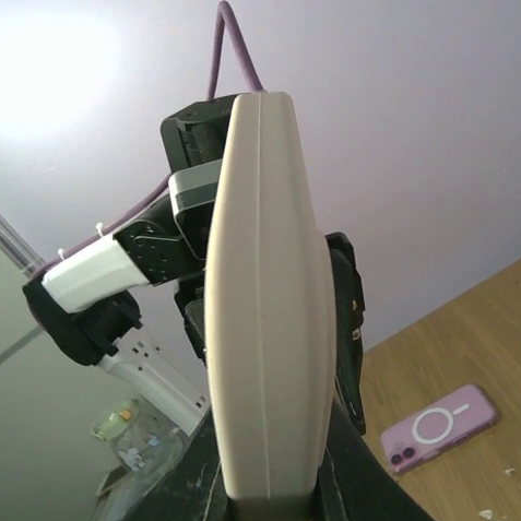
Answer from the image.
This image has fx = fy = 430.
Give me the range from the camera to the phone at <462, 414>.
~53.8 cm
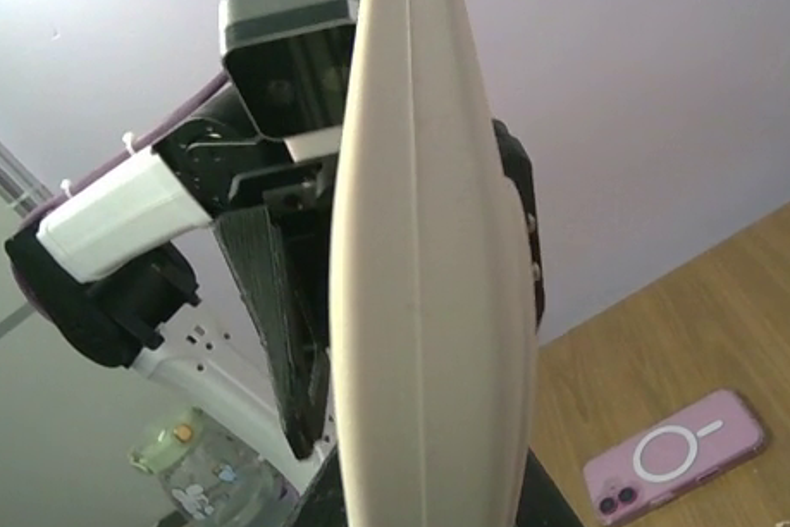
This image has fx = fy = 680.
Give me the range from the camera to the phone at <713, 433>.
~54.2 cm
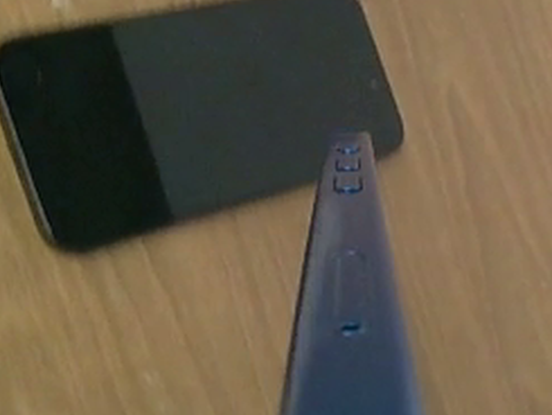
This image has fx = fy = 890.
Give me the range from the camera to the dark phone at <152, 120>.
~28.6 cm
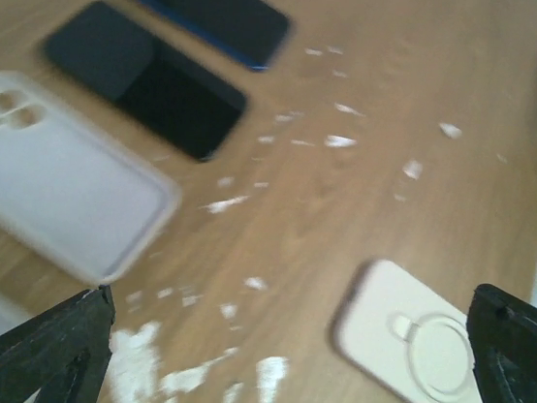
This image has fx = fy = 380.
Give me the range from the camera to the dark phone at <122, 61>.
~28.0 cm
